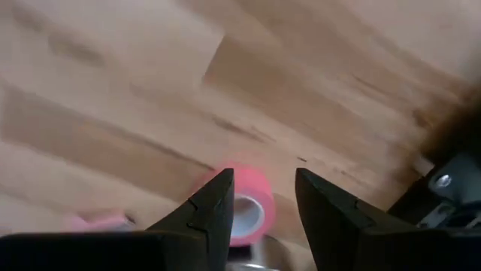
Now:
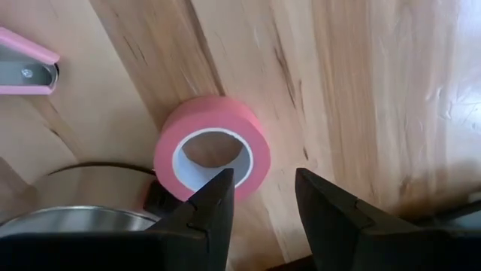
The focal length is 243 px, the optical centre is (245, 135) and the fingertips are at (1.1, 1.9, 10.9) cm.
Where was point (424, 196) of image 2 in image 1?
[450, 110]
